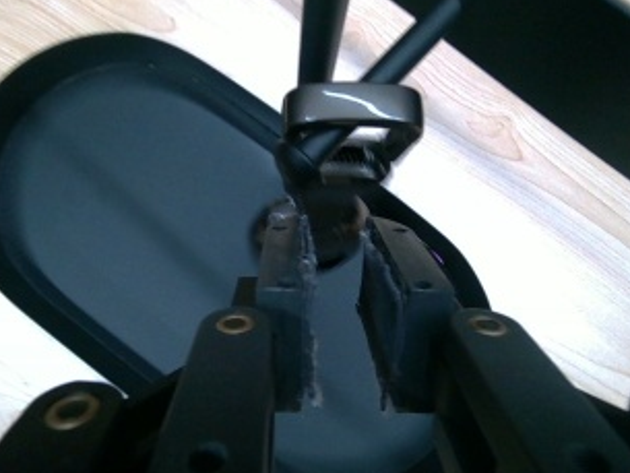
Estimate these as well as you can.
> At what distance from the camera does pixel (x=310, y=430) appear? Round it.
24 centimeters.
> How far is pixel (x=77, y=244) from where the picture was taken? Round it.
Estimated at 24 centimeters.
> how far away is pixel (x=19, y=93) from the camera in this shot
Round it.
I'd estimate 23 centimeters.
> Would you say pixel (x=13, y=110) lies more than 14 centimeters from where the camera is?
Yes.
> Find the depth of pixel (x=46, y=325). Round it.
Its depth is about 21 centimeters.
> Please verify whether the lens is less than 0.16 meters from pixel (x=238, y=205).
No.
